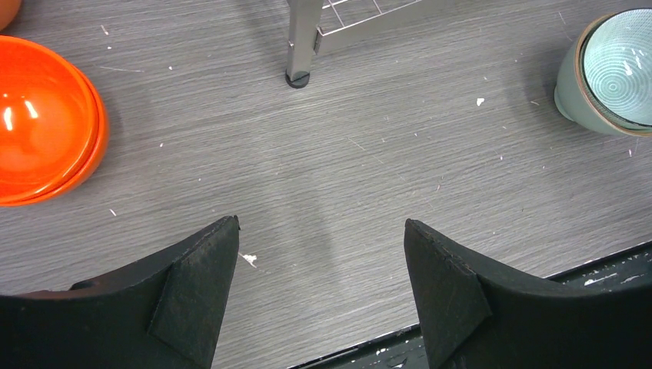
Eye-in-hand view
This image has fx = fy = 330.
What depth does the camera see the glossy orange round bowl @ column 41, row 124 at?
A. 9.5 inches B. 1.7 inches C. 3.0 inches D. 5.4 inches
A
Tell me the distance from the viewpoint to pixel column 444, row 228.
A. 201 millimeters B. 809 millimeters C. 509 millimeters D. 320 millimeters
D
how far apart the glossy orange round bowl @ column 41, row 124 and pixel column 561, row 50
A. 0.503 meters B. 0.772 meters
A
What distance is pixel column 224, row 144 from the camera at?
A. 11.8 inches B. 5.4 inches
A
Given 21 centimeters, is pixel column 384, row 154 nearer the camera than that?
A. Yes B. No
B
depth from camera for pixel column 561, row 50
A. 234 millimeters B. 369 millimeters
B
